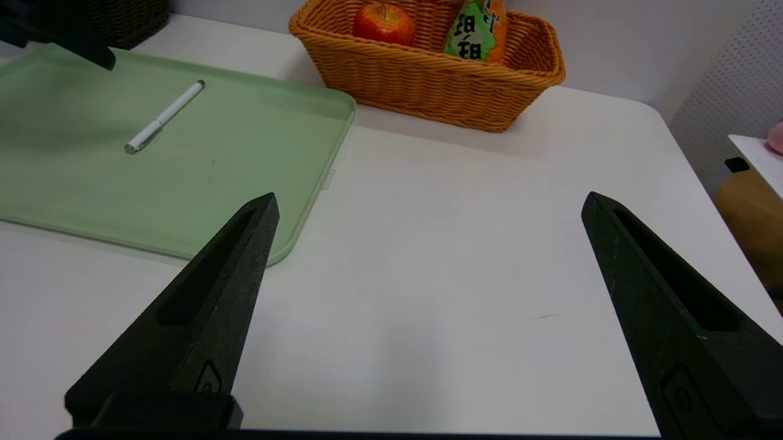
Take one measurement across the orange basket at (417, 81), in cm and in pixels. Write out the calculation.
Actual size ≈ 27.5 cm
Edges: (289, 25), (557, 84)
Size in pixels = √((557 − 289)² + (84 − 25)²) = 274 px
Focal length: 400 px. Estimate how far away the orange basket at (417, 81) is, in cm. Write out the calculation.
Distance = focal length × actual size ÷ size in pixels = 400 × 27.5 ÷ 274 = 40.1 cm
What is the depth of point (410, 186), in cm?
38.3
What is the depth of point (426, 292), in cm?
29.7
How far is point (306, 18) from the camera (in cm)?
42.9
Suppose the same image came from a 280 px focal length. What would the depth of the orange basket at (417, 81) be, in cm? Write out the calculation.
Distance = focal length × actual size ÷ size in pixels = 280 × 27.5 ÷ 274 = 28.1 cm
